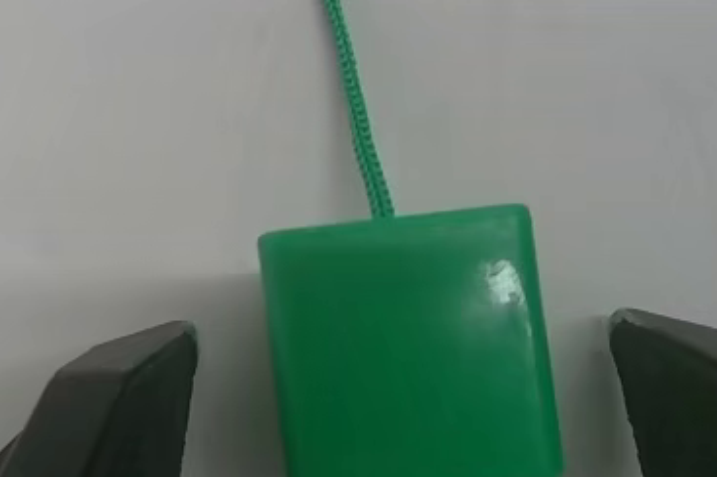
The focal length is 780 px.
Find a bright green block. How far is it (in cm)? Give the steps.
Position in the image: (403, 321)
Edge pixels: (276, 373), (545, 339)
Span in the image = sqrt((545 - 276)**2 + (373 - 339)**2) = 271 px
Real span ~ 2.9 cm
Distance = focal length * real span / span in the image = 780 * 2.9 / 271 = 8.3 cm
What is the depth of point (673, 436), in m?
0.080
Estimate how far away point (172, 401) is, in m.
0.078
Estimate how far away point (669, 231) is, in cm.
10.6
